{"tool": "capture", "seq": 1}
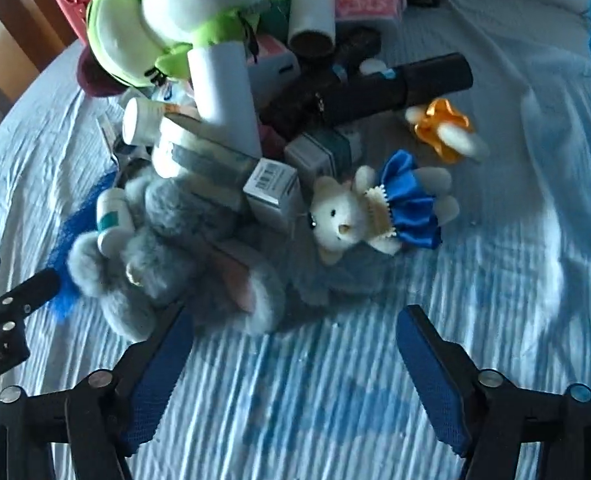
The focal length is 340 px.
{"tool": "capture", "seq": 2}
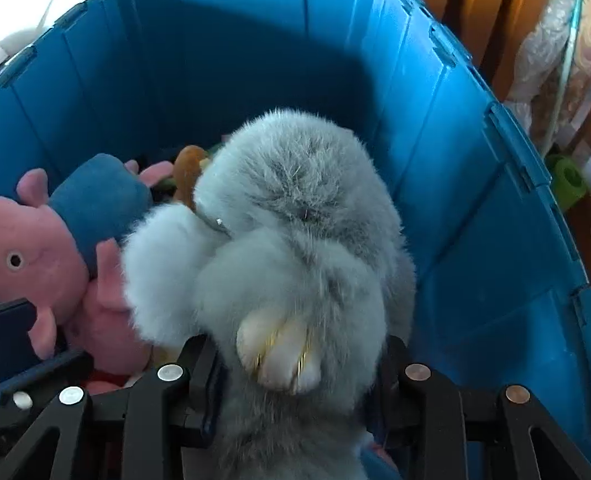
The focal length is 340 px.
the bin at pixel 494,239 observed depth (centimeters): 16.2
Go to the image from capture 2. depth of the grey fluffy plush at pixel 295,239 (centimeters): 8.8
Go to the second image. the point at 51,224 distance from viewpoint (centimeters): 20.5
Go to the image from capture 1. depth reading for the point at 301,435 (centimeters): 22.0
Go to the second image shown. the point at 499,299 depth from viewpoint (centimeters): 15.4
